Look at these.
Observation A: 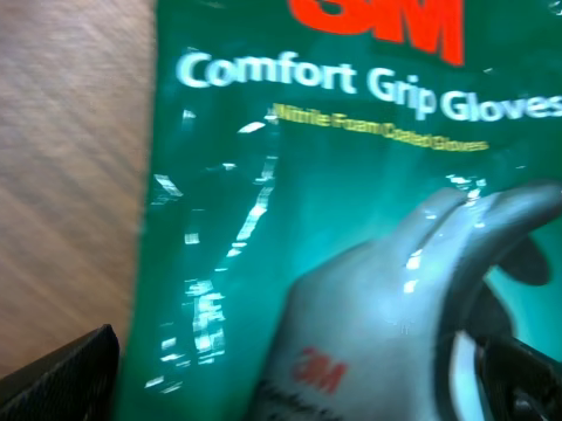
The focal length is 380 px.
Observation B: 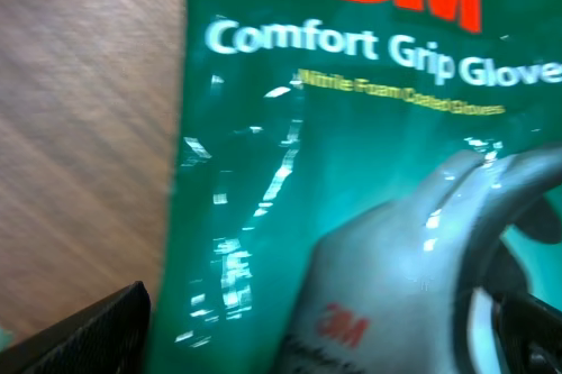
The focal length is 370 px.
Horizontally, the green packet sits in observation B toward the right.
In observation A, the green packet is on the right.
